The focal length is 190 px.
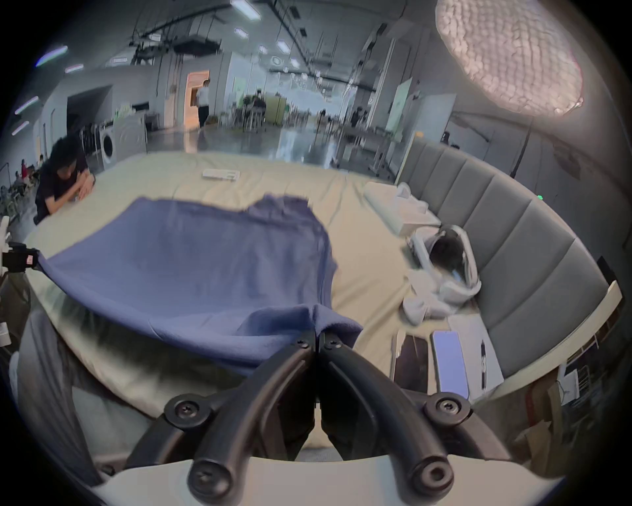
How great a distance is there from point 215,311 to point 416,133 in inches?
48.62

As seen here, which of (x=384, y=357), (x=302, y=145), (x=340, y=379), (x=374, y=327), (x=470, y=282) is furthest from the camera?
(x=302, y=145)

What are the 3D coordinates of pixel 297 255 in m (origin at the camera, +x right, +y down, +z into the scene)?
(-0.041, 0.005, 0.420)

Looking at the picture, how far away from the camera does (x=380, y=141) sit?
2.850 m

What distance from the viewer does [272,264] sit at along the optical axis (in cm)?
38.6

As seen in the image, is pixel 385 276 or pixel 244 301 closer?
pixel 244 301

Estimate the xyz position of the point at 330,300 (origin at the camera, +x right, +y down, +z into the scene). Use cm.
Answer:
(2.8, 8.8, 34.2)

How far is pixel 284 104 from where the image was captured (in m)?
4.996

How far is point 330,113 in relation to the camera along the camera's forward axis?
5257 mm

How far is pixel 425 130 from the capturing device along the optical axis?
2.282 m

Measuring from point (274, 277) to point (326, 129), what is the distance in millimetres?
6738

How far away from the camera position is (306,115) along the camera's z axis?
17.424ft

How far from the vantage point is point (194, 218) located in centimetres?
43.7

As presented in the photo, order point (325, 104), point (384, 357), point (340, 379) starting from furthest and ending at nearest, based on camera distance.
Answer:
point (325, 104), point (384, 357), point (340, 379)

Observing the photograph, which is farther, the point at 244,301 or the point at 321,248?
the point at 321,248

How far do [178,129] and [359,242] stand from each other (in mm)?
7322

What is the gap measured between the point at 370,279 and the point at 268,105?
702.9cm

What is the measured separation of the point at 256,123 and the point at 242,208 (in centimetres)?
586.9

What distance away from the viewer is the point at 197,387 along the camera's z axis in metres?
0.179

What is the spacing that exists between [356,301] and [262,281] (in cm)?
18.7

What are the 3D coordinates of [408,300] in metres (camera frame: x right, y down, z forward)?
(0.196, 0.100, 0.360)

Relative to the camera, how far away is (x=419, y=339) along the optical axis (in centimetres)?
30.9

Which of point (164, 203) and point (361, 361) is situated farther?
point (164, 203)
